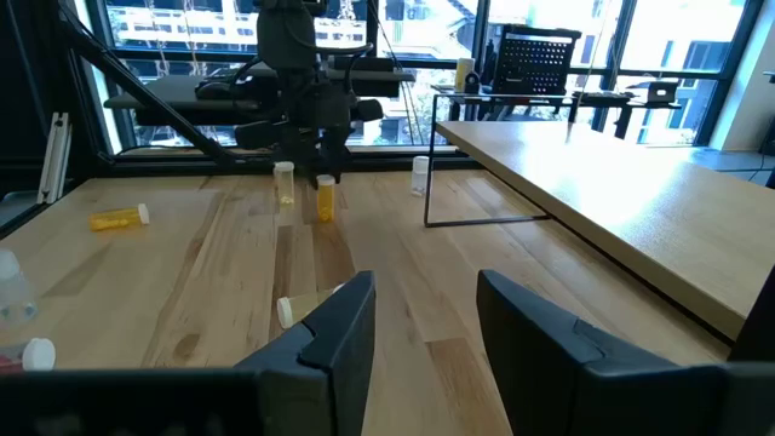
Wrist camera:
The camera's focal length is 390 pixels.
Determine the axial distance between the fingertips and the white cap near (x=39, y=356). 13 cm
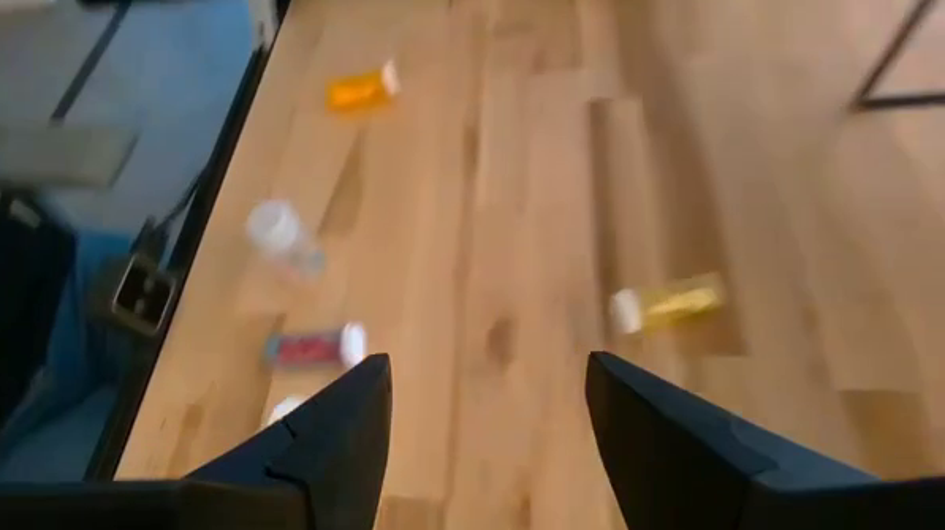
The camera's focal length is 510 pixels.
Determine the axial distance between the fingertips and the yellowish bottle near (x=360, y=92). 40 cm
